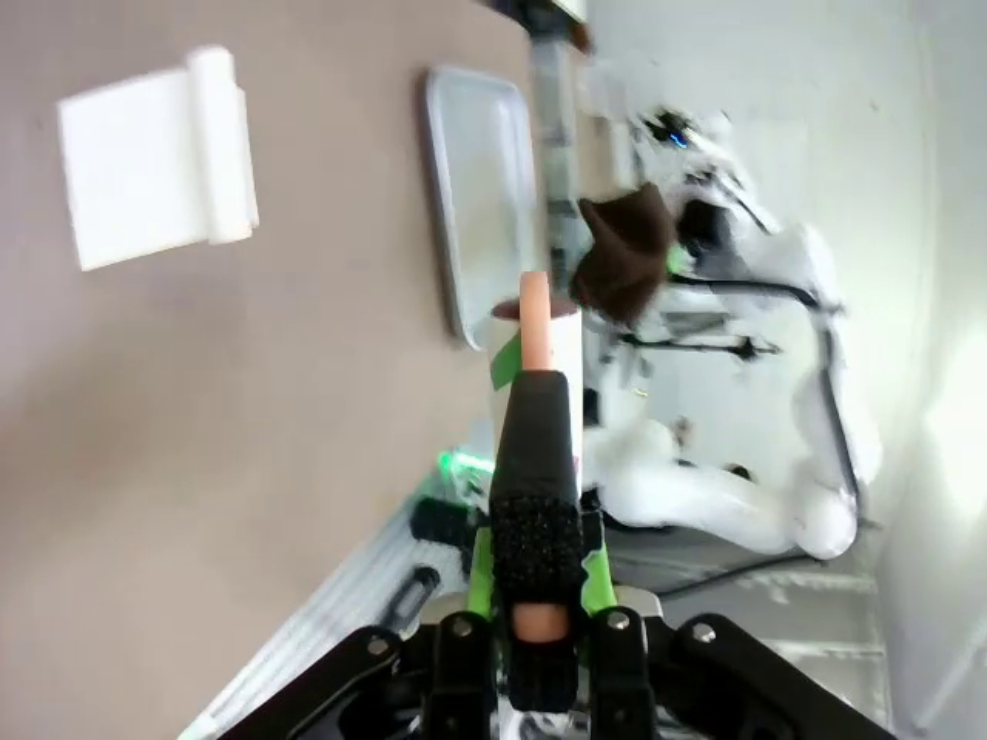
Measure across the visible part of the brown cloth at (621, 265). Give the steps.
Physical span ≈ 13.7 cm
Endpoints: (615, 322), (630, 193)
Span in the image = √((630 − 615)² + (322 − 193)²) = 130 px
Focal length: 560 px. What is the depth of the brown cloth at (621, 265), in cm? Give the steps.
Distance from the camera = focal length × physical span ÷ span in the image = 560 × 13.7 ÷ 130 = 59.0 cm
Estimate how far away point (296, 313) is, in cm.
45.2
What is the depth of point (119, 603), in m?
0.29
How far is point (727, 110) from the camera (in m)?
3.14
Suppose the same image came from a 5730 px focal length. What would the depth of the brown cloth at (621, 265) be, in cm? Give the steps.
Distance from the camera = focal length × physical span ÷ span in the image = 5730 × 13.7 ÷ 130 = 603.9 cm
